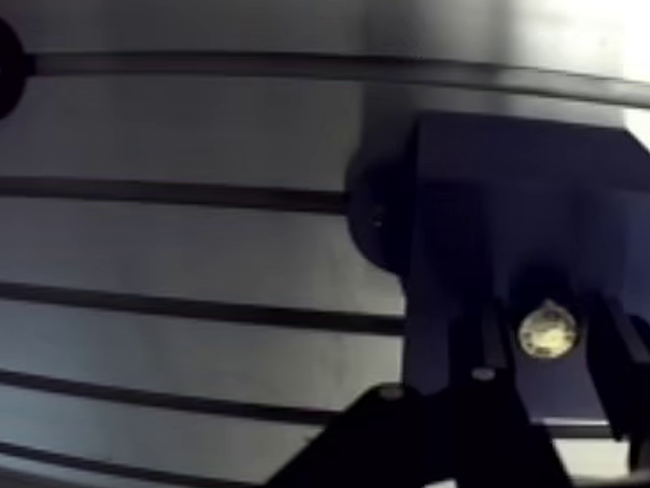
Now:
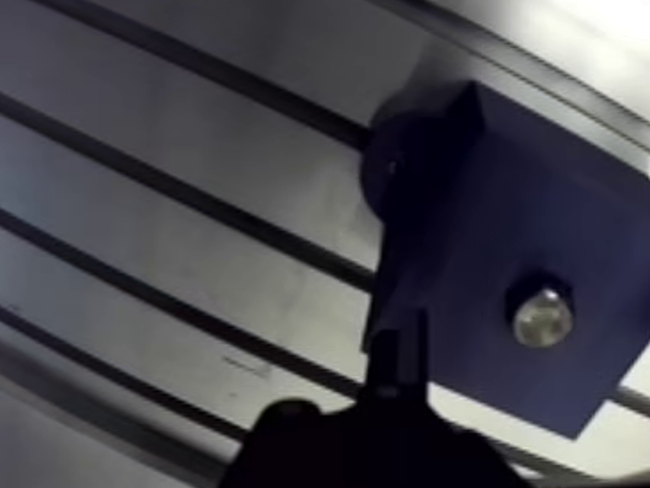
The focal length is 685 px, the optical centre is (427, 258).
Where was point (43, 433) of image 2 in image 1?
out of view
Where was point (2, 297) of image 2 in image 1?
[94, 452]
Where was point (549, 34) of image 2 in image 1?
[467, 35]
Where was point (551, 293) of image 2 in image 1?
[551, 302]
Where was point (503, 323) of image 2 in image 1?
[512, 342]
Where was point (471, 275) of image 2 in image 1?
[461, 311]
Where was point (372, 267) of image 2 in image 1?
[400, 312]
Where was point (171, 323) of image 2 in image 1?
[246, 425]
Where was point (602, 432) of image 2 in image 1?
out of view
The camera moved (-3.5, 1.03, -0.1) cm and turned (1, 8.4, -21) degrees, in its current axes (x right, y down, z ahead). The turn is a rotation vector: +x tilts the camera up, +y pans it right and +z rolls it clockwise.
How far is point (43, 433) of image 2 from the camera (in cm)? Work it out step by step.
In image 1: out of view, so can't triangulate
Depth: about 28.8 cm
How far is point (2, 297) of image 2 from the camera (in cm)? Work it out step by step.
In image 1: (94, 452)
Lens distortion: too large to triangulate
Depth: about 27.1 cm
